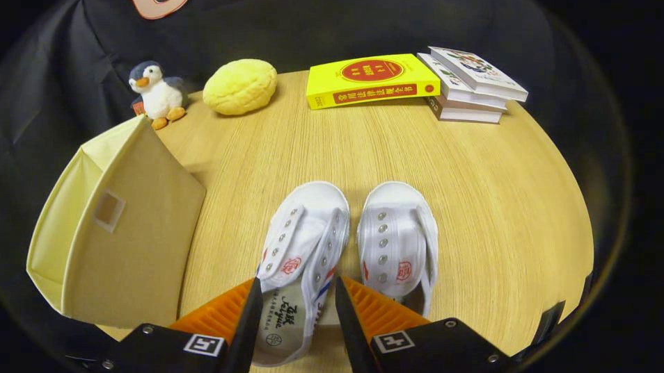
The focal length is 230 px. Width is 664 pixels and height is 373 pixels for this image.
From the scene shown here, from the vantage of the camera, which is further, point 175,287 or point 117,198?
point 175,287

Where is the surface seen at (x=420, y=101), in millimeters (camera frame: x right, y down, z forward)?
(185, -197, 413)

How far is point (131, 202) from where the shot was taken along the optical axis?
16.5 centimetres

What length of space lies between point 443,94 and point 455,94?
0.084ft

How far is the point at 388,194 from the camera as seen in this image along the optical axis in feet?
0.817

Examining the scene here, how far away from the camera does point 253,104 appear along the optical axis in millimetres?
406

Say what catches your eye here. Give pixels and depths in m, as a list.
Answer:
- counter [490,208]: 0.266 m

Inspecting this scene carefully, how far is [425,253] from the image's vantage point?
18.7 cm

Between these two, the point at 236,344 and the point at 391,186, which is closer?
the point at 236,344

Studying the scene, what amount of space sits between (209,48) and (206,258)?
0.720 meters

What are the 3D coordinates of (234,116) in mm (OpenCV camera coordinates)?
(-204, -176, 438)

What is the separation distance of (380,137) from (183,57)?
74.5 cm

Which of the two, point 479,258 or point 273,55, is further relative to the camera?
point 273,55

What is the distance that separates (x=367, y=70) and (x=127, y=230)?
1.644 feet

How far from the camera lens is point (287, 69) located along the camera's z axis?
60.9cm

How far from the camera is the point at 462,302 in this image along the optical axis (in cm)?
20.1

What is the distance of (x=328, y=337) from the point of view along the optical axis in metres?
0.184

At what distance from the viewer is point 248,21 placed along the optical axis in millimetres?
459
